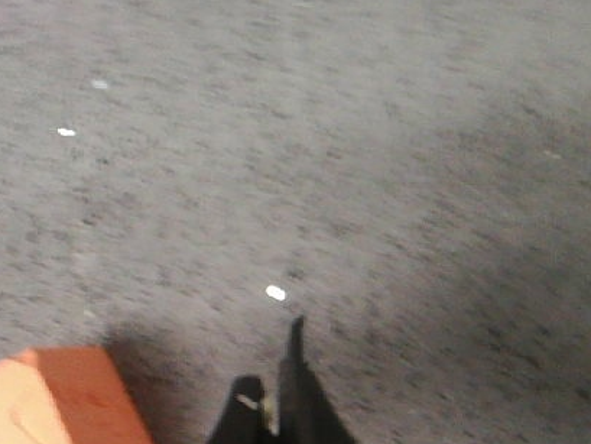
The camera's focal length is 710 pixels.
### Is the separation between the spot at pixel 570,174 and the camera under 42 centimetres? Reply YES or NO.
YES

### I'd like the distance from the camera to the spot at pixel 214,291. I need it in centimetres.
26.2 centimetres

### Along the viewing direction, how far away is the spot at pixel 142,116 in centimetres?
27.9 centimetres

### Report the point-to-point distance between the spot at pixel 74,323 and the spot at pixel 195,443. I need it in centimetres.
6.4 centimetres

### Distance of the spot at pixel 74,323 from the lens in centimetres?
26.5 centimetres

